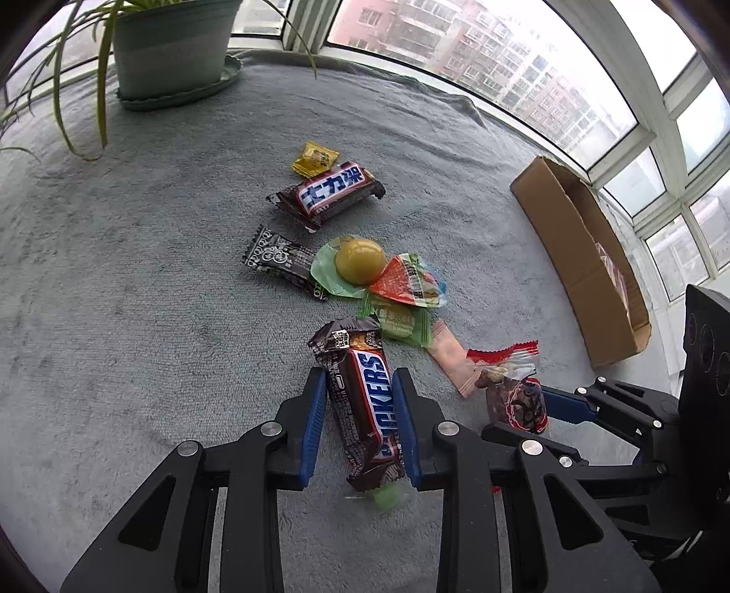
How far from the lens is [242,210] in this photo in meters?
0.16

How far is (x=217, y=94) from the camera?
0.665 feet

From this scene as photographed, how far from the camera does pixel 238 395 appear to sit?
12.0cm

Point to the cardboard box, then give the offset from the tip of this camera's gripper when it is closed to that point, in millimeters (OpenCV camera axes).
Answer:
(579, 260), offset (237, -81, 101)

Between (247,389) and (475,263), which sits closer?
(247,389)

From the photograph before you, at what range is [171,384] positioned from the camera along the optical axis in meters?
0.11

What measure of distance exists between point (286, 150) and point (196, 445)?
20.9 cm

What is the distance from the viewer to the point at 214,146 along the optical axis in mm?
172

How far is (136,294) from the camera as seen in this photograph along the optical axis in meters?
0.12

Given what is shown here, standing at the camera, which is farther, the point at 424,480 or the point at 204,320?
the point at 204,320

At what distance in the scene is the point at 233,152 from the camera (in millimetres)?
177

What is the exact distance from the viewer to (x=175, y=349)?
11.6 centimetres

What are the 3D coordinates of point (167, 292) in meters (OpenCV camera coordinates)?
(-0.103, -0.006, 0.125)

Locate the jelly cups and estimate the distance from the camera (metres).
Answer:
(360, 261), 0.156 metres

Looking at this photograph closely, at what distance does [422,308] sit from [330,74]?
1.135ft

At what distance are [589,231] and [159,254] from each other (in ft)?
1.73

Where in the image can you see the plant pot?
(173,49)

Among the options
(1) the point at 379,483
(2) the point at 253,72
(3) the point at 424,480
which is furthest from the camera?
(2) the point at 253,72

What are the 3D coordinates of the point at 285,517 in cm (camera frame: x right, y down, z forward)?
(-3.5, 10.2, 10.2)

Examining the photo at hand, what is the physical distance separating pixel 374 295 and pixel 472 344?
0.08 metres
